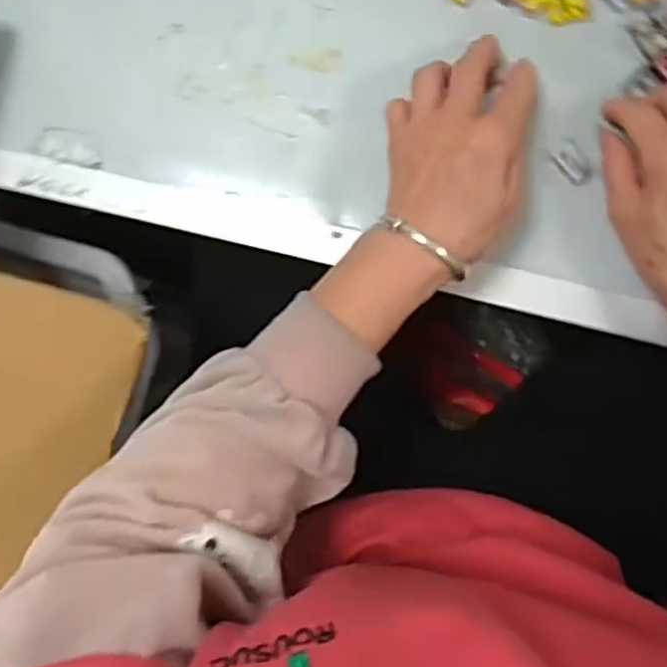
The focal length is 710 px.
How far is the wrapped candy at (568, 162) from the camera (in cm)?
44.5
